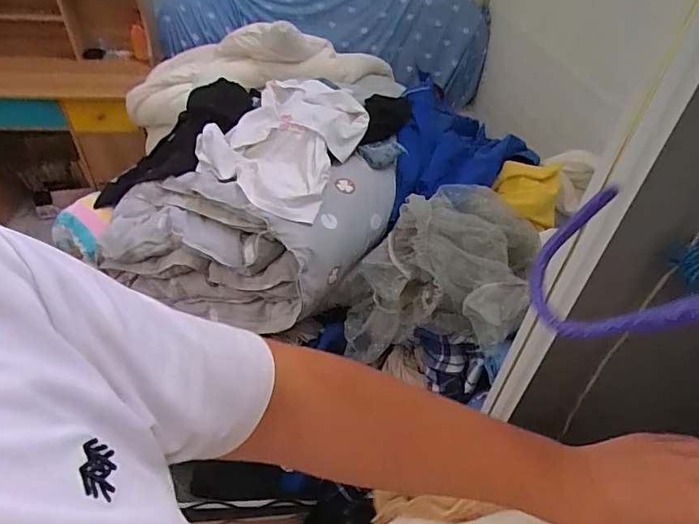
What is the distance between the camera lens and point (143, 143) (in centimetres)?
188.2

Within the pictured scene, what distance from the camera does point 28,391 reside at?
0.208 m

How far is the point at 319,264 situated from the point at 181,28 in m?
1.510

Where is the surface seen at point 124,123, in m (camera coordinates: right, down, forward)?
(-0.886, -0.545, 1.866)

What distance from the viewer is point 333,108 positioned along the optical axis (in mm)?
951

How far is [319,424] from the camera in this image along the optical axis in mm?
365

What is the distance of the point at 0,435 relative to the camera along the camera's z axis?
187mm

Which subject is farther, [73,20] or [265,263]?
[73,20]

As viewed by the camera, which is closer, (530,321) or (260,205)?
(530,321)

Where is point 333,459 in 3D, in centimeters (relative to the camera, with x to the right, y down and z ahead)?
(-1.3, 15.9, 37.5)

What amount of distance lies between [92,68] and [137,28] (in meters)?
0.257

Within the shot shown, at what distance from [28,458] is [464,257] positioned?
26.94 inches

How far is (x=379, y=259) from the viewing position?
87.2cm

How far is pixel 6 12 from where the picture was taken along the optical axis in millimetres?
1752

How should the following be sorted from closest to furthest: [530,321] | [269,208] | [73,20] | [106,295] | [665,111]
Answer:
[106,295]
[665,111]
[530,321]
[269,208]
[73,20]

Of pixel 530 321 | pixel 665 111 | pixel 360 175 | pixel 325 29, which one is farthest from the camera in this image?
pixel 325 29

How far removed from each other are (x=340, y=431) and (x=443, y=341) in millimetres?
510

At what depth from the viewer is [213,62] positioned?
4.438 feet

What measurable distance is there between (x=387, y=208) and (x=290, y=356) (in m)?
0.604

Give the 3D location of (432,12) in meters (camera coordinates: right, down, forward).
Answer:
(0.374, -1.123, 2.104)

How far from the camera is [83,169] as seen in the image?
6.698 ft

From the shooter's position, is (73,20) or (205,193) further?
(73,20)

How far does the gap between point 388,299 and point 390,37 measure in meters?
1.810
